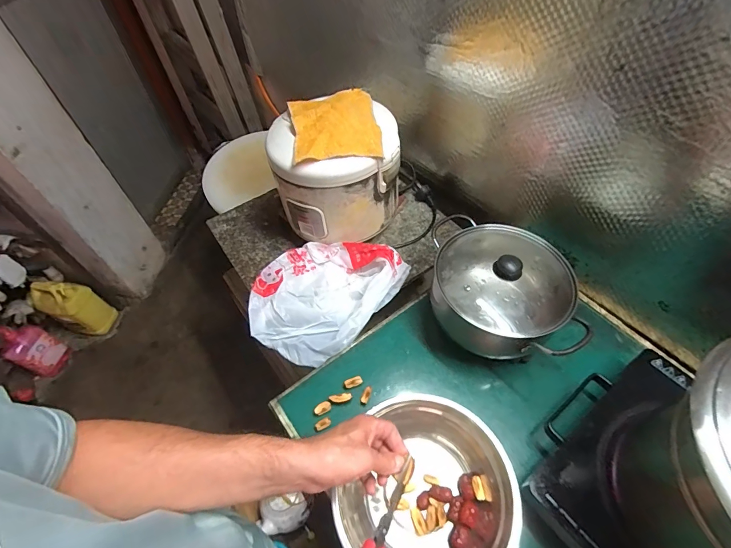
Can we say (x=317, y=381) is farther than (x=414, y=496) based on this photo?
Yes

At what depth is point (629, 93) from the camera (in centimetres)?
50.3

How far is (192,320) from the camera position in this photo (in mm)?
1739

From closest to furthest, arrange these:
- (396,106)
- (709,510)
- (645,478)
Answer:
(709,510), (645,478), (396,106)

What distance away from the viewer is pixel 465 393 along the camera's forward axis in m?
0.626

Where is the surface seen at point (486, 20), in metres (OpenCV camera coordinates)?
(0.205, -0.429, 0.626)

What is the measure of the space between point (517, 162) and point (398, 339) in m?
0.408

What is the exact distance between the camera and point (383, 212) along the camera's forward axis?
0.782m

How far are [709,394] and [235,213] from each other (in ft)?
3.046

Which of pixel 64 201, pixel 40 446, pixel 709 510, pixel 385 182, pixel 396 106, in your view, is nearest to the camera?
pixel 40 446

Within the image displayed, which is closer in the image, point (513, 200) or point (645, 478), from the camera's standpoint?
point (645, 478)

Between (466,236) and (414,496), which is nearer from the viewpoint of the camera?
(414,496)

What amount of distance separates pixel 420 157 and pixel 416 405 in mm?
663

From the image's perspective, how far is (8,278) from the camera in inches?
55.87

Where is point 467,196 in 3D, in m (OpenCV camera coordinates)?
(0.241, -0.184, 0.875)

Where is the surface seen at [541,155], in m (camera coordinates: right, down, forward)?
(0.313, -0.210, 0.657)

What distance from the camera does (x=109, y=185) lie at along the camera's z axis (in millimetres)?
1544

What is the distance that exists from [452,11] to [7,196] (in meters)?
1.499

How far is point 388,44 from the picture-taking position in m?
0.841

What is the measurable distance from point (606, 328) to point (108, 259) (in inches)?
68.09

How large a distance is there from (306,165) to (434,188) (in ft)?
1.243

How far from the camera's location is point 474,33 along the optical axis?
0.656 metres

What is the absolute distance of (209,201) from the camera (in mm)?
1117
